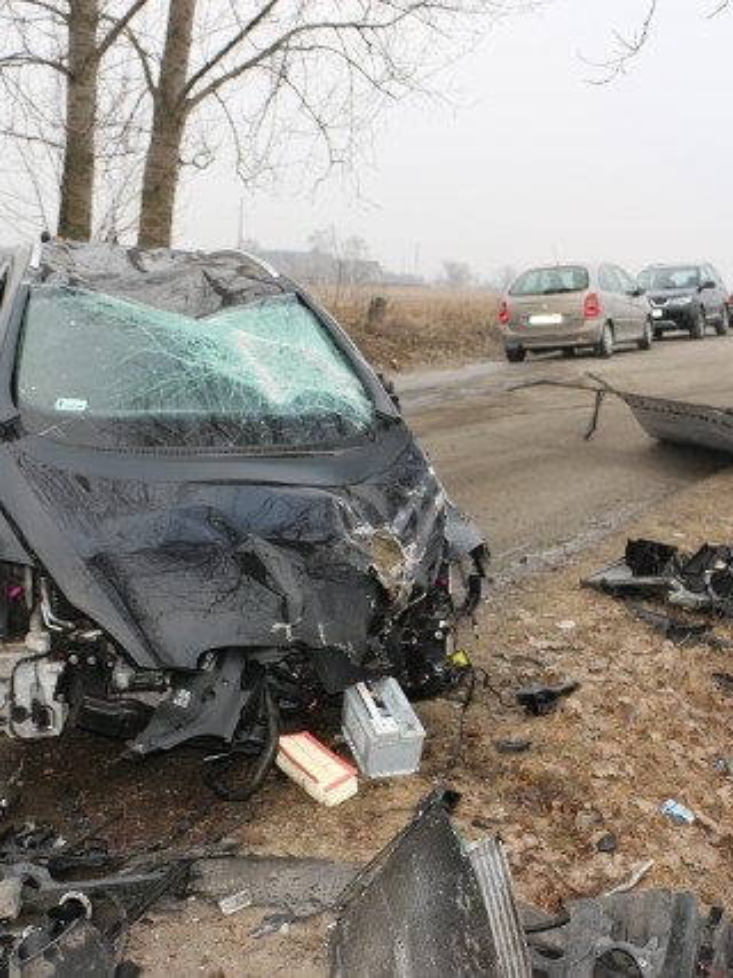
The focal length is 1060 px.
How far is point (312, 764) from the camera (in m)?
3.809
